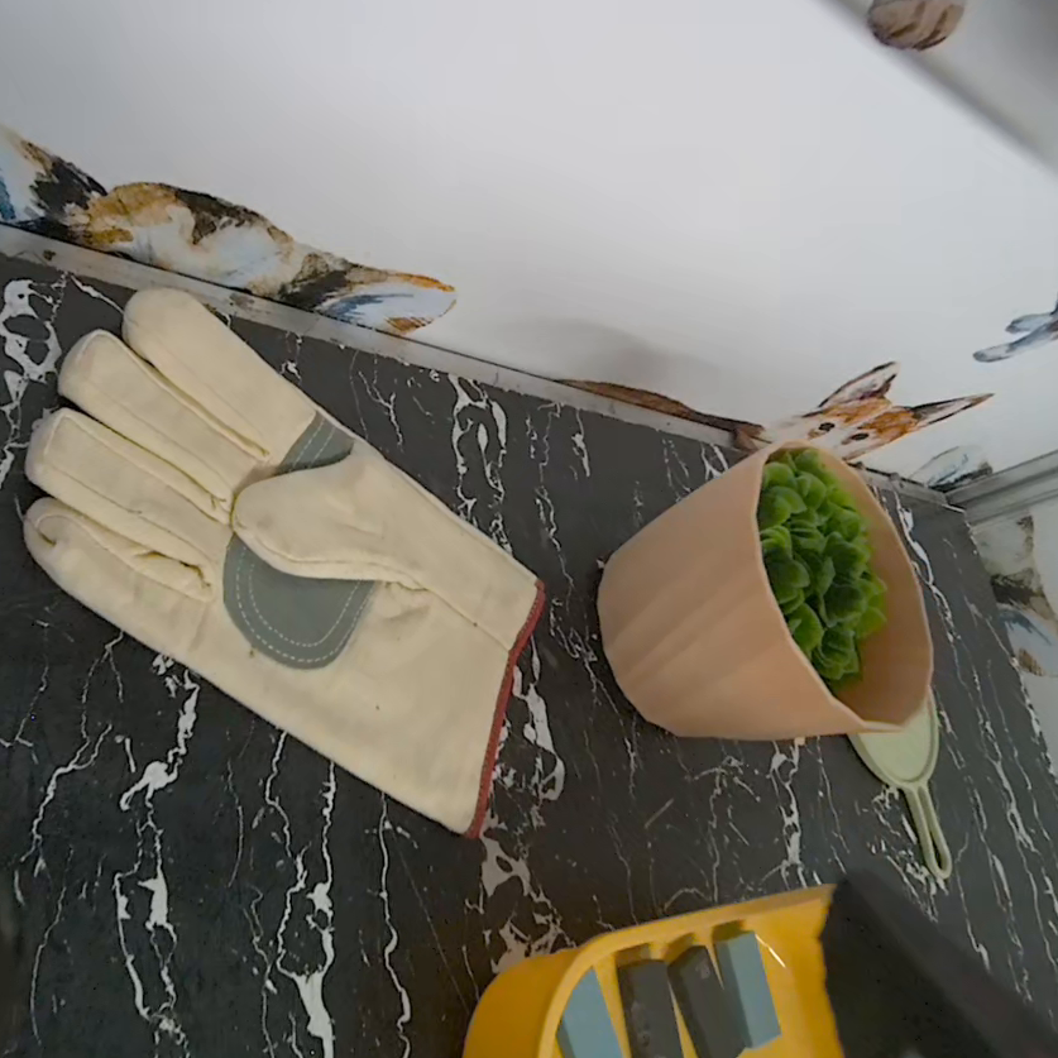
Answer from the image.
the cream work glove width estimate: 12.5 cm
approx. length of the cream work glove: 24.3 cm
camera-to-peach plant pot distance: 39.6 cm
